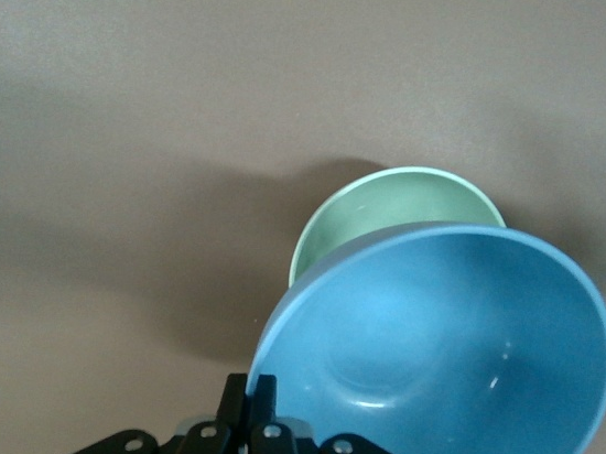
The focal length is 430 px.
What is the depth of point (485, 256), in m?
0.161
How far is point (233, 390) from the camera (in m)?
0.147
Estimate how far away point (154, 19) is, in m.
0.248
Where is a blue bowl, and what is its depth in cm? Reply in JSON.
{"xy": [454, 345], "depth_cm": 18.7}
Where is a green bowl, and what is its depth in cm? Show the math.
Position in the image: (408, 194)
Opposite edges: (300, 237), (479, 188)
Apparent size = sqrt((479 - 300)**2 + (237 - 188)**2) = 186 px
Physical size ~ 10.4 cm
Distance from the camera = focal length * physical size / apparent size = 430 * 10.4 / 186 = 24.0 cm
